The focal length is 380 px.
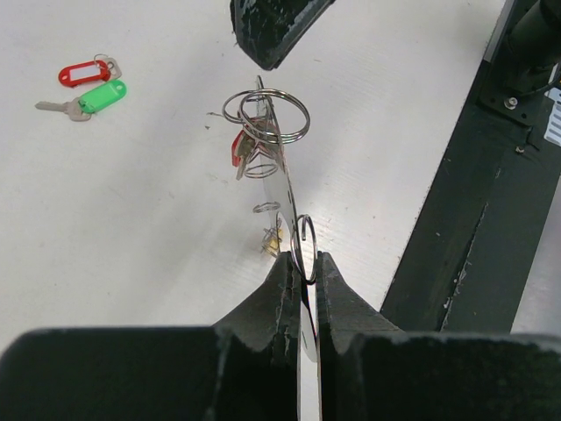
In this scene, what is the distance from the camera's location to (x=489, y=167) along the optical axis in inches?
15.60

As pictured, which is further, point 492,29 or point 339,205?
point 492,29

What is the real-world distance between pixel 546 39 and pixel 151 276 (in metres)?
0.46

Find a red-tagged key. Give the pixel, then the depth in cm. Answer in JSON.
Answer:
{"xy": [82, 72], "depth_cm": 40.1}

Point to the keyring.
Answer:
[274,138]

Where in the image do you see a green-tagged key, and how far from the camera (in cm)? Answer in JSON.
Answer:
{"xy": [99, 96], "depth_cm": 39.4}

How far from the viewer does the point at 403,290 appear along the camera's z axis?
14.25 inches

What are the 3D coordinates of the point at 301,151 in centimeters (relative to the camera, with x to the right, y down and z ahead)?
(2.2, -6.1, 39.3)

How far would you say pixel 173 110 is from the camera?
15.70 inches

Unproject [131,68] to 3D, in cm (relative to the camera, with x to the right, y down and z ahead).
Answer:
(-15.3, -14.7, 40.8)

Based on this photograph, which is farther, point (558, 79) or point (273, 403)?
point (558, 79)

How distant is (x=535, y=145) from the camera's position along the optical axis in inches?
15.83

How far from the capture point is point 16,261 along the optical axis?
0.36 m

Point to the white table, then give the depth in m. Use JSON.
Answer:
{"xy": [69, 220], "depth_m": 0.368}

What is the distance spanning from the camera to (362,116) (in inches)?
15.95

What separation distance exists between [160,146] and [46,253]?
0.14 m

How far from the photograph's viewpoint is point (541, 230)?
0.38 m

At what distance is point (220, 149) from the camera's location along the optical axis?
39.0cm

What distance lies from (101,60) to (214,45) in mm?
116

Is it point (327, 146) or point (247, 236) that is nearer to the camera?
point (247, 236)

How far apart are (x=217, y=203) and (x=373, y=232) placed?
0.16 metres
